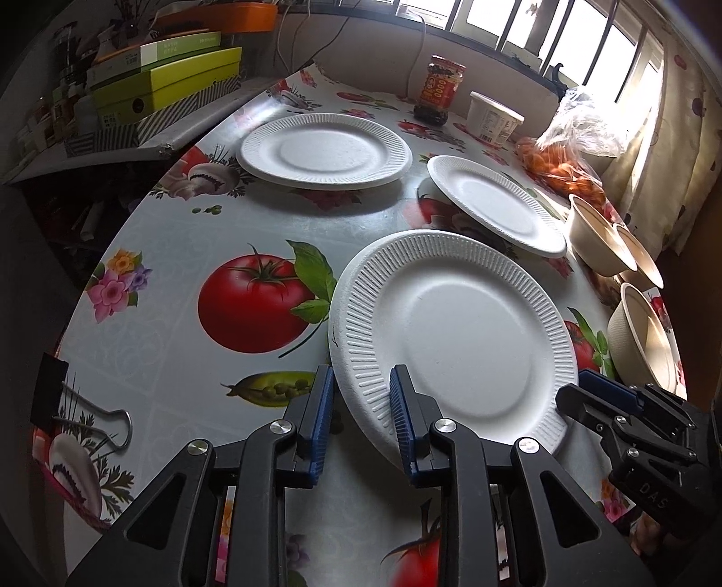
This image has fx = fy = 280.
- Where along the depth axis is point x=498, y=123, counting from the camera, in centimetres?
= 39.5
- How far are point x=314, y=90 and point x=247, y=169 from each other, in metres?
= 0.352
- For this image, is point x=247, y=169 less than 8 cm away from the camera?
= no
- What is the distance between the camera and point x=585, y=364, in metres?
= 0.172
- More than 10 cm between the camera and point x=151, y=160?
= yes
